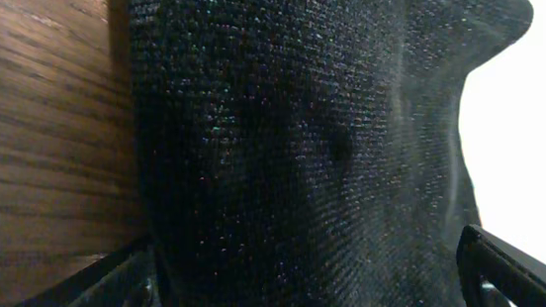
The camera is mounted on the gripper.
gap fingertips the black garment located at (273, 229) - 1 centimeter.
